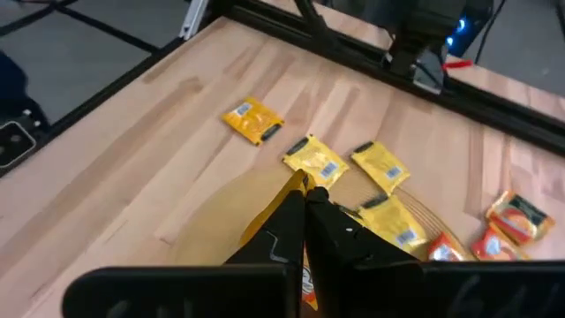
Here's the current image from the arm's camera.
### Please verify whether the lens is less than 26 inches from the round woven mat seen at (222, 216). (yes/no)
yes

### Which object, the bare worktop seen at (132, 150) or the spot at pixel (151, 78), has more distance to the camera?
It would be the spot at pixel (151, 78).

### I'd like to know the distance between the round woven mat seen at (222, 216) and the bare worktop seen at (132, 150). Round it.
Roughly 6 inches in a straight line.

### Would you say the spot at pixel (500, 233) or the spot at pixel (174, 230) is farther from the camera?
The spot at pixel (500, 233), I'd say.

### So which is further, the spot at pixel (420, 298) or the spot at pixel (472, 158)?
The spot at pixel (472, 158) is deeper.

